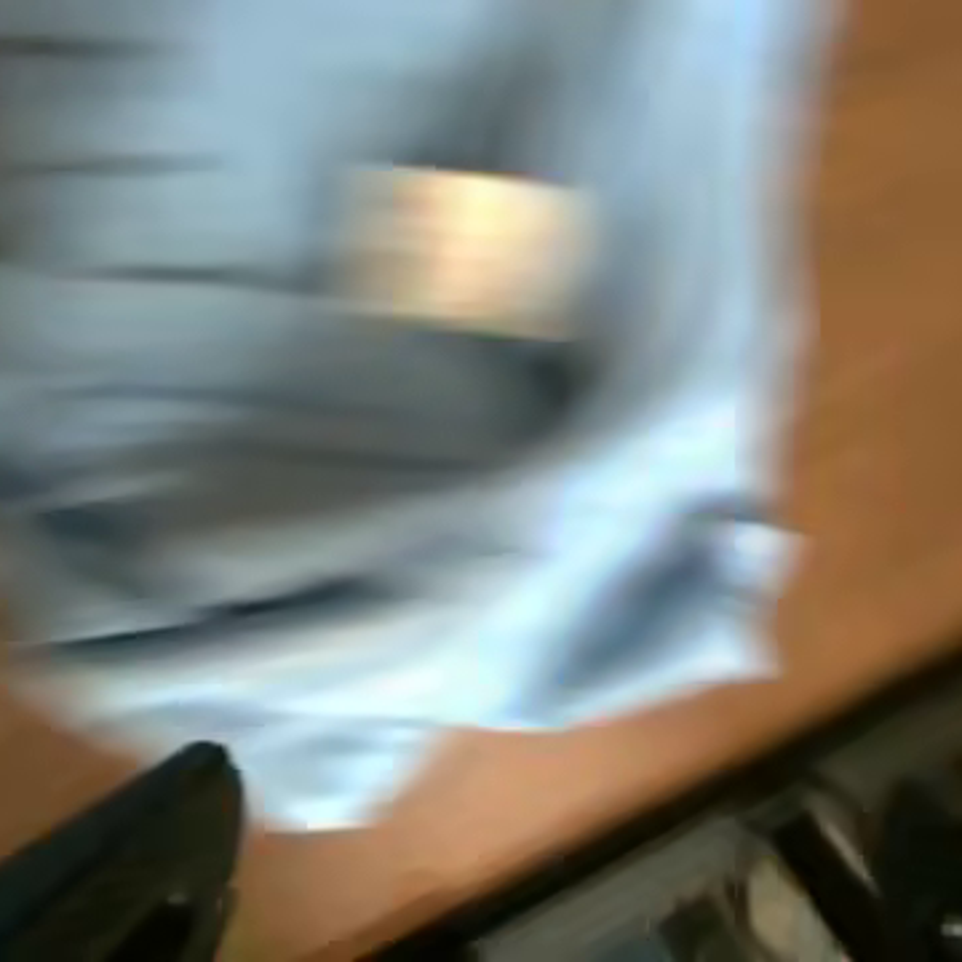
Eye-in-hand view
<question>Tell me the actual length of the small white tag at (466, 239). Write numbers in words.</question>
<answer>five centimetres</answer>
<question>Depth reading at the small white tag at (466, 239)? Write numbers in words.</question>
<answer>nineteen centimetres</answer>
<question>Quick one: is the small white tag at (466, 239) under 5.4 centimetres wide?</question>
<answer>yep</answer>
